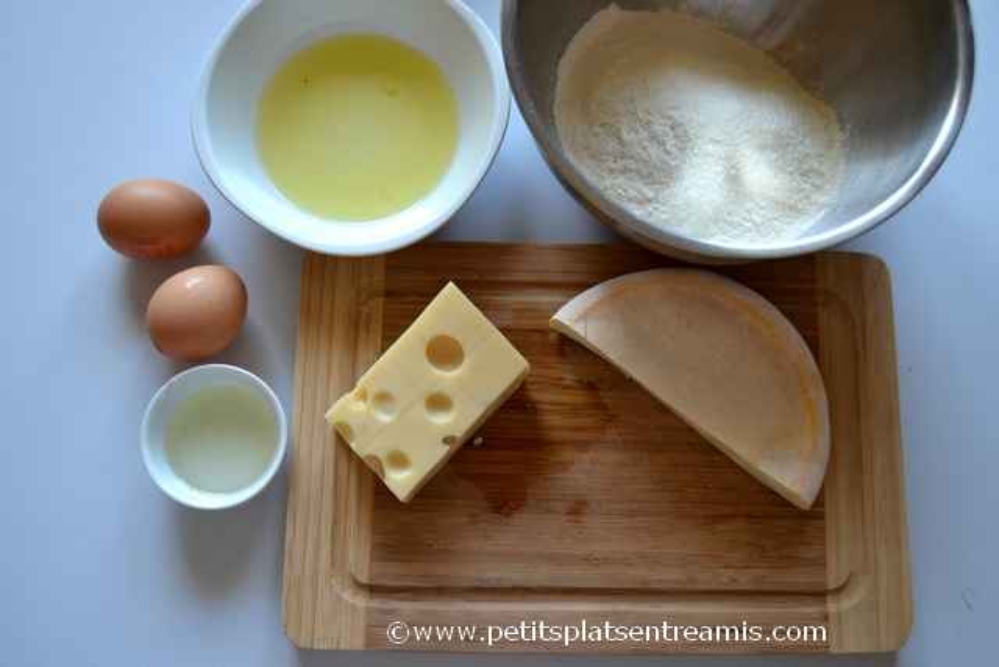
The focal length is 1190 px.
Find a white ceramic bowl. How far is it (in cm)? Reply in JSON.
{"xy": [163, 420], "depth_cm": 60.7}
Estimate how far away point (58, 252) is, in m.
0.656
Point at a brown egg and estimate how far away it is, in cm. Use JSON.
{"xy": [153, 219], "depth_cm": 60.9}
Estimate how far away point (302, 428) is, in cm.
61.4
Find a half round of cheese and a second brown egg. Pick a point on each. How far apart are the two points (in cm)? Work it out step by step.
Half round of cheese: pixel (717, 369), depth: about 60.5 cm
Second brown egg: pixel (197, 313), depth: about 59.5 cm
Difference in the image plane: about 26.3 cm
Depth difference = 60.5 - 59.5 = 1.0 cm
Distance = sqrt(difference in the image plane^2 + depth difference^2) = sqrt(26.3^2 + 1.0^2) = 26.3 cm
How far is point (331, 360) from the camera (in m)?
0.620
